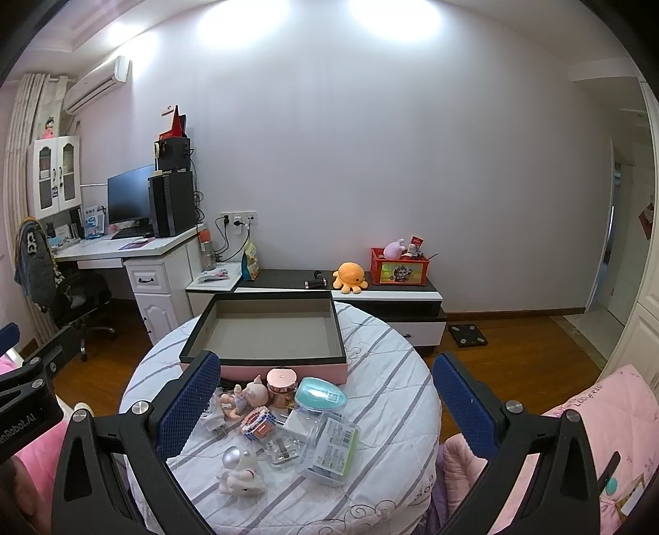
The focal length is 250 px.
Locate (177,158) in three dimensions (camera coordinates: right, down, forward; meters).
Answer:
(-0.853, -0.717, 1.167)

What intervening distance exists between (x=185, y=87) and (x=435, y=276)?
7.303 feet

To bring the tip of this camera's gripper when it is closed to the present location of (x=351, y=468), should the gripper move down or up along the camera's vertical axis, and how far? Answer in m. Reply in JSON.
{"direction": "down", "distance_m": 0.198}

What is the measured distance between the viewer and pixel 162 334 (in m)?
1.29

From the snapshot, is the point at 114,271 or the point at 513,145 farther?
the point at 114,271

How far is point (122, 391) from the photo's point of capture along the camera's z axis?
1033mm

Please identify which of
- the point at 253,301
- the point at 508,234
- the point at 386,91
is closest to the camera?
the point at 253,301

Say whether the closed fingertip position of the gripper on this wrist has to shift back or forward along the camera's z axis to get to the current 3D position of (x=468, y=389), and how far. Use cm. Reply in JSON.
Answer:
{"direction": "back", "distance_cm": 5.3}

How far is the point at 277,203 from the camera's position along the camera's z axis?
150.1 centimetres

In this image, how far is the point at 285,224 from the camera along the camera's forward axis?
1.56 m

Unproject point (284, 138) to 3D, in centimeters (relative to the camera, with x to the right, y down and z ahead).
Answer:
(-24.3, -86.0, 134.0)

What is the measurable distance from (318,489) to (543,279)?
8.084ft

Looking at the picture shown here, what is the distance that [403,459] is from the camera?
0.26 metres

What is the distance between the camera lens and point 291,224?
61.22 inches

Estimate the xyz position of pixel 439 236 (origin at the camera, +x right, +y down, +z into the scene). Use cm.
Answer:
(77.0, -30.5, 156.7)

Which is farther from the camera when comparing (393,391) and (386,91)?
(386,91)

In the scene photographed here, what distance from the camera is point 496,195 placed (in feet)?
4.68

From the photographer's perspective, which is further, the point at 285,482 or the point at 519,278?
the point at 519,278

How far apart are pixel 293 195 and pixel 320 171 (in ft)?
0.72

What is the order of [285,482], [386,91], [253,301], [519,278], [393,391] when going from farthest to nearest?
[519,278] → [386,91] → [253,301] → [393,391] → [285,482]

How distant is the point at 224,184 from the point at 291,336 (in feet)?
4.32

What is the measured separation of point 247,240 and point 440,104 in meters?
1.55

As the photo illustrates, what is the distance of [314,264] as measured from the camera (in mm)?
1655

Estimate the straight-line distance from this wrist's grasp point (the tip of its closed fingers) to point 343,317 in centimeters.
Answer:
46.0

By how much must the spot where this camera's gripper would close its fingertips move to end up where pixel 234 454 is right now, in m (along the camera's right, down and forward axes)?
(-0.106, 0.166, 0.104)

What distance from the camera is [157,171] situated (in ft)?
3.62

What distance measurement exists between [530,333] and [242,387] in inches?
88.56
